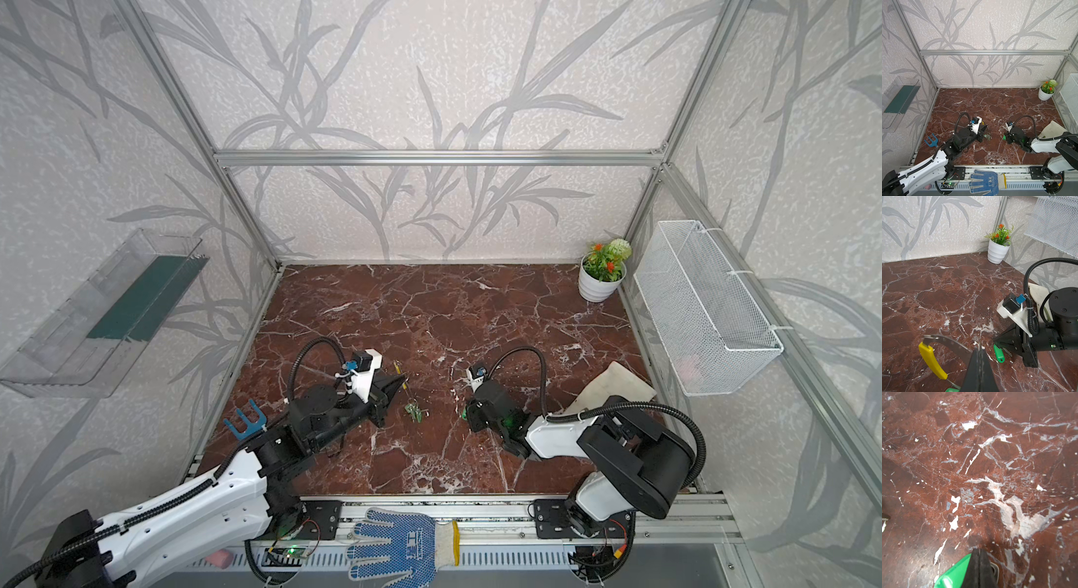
Operator: side-to-side offset of the green key at pixel 951,576 from fingertips
Round it. Tell me briefly.
Robot: It comes to 1 inch left.
Operator: depth of the green key at pixel 951,576
Round it. Tell me briefly.
Robot: The green key at pixel 951,576 sits about 4 inches away.
Operator: Which way, up or down in its own camera frame, should the end effector shift to point directly at the green key at pixel 951,576? Tell me briefly.
Robot: I'd say down.
